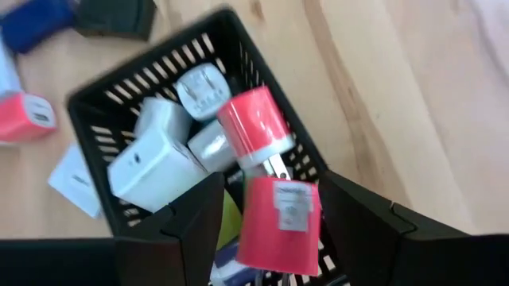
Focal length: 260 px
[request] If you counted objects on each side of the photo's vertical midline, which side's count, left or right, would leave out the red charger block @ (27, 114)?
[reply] Right
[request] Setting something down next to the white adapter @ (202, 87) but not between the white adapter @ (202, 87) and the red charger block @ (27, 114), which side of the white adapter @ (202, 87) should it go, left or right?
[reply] Right
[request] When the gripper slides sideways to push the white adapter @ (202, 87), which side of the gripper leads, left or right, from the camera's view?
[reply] Left
